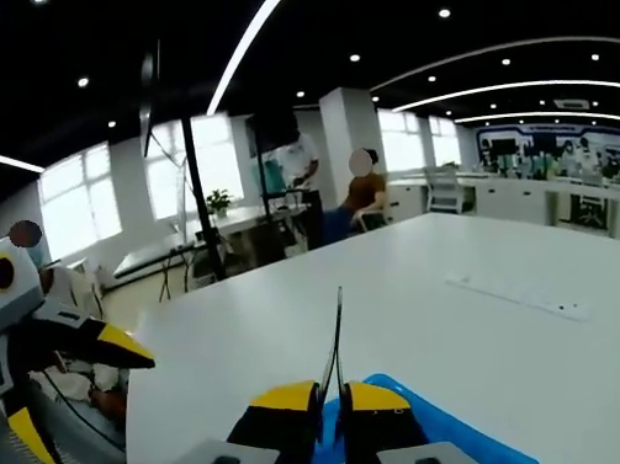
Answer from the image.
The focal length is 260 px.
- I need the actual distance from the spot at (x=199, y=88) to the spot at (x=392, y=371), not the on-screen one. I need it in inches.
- about 163.2 inches
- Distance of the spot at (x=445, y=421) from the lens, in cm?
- about 13.1 centimetres
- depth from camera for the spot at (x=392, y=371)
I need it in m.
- about 0.258 metres
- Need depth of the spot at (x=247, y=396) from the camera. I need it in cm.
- about 25.5 centimetres
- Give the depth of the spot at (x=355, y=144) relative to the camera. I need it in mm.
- about 3888 millimetres
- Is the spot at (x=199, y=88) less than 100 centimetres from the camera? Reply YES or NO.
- NO
